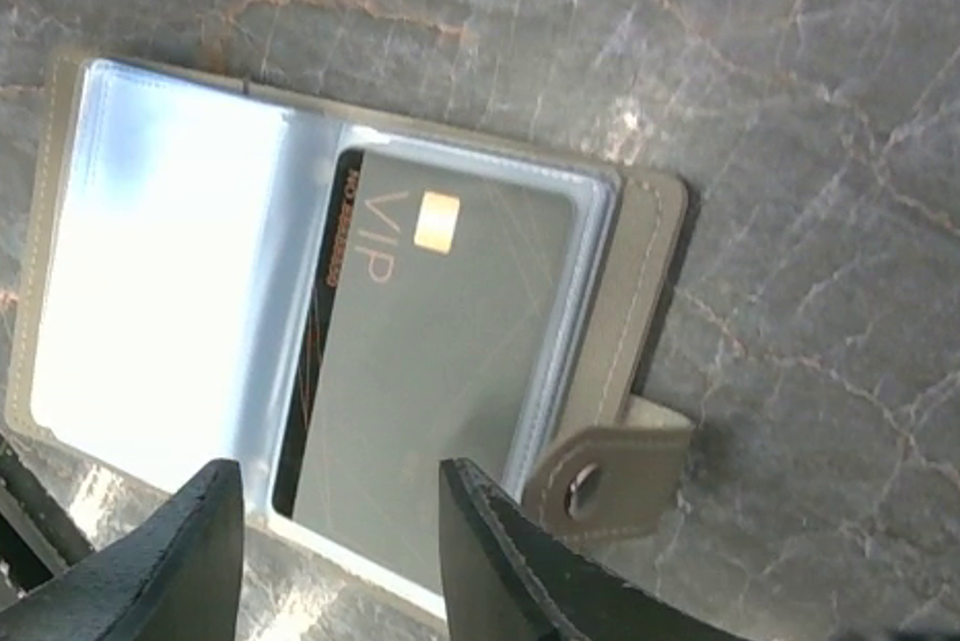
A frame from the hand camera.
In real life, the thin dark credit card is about 8.4 centimeters long.
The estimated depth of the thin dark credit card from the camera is 18.0 centimeters.
